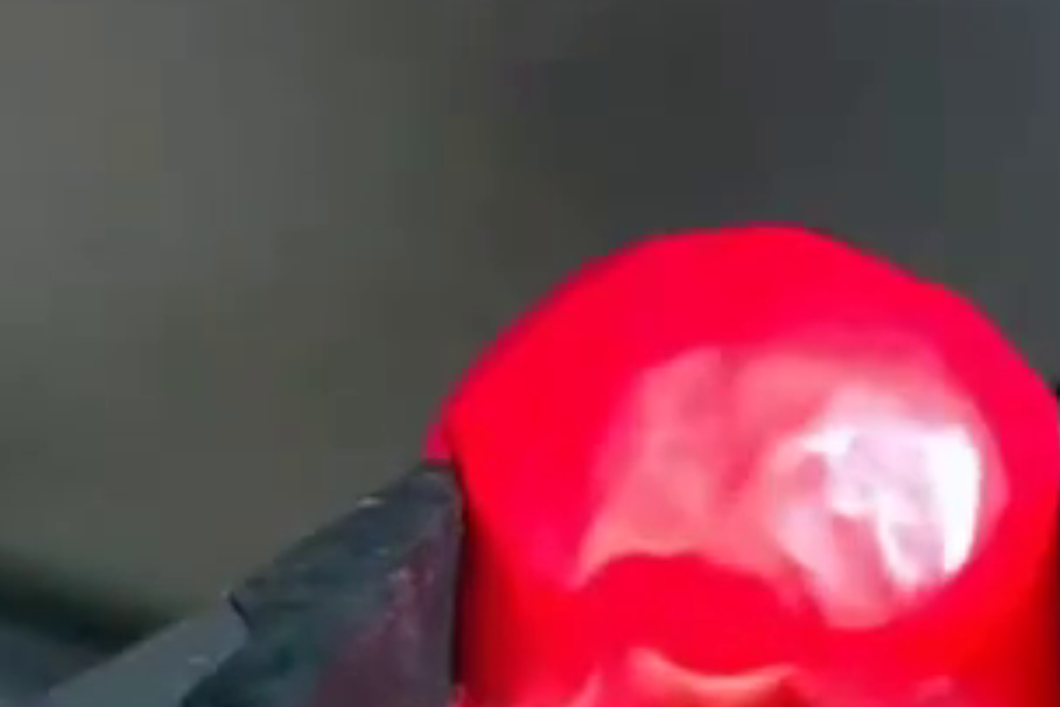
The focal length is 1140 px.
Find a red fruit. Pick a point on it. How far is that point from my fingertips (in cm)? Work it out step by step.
Where the fingertips would meet: pixel (724, 508), depth ~ 11.0 cm
Red fruit: pixel (753, 439), depth ~ 8.6 cm
Ahead = object depth - fingertip depth = 8.6 - 11.0 = -2.4 cm
Right of the fingertips ~ 0.0 cm
Down from the fingertips ~ -0.9 cm
Straight-line distance = sqrt(ahead**2 + right**2 + down**2) = sqrt((-2.4)**2 + 0.0**2 + (-0.9)**2) = 2.6 cm
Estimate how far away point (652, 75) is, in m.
0.16
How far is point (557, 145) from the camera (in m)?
0.17
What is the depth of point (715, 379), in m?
0.09
